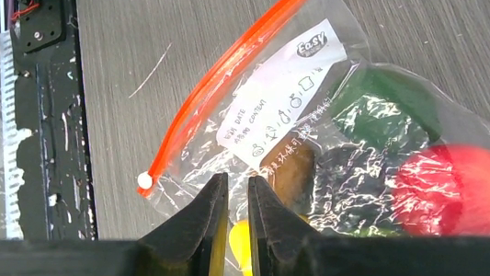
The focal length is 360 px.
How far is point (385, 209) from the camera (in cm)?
26.3
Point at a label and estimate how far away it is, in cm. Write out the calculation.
Position in the image: (279, 94)
Edge pixels: (230, 151), (331, 25)
Size in the image = √((331 - 230)² + (151 - 25)²) = 161 px
True size ≈ 13.1 cm
Depth = focal length · true size / size in the image = 360 · 13.1 / 161 = 29.3 cm
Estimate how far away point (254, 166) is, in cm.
29.4
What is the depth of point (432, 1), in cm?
33.0
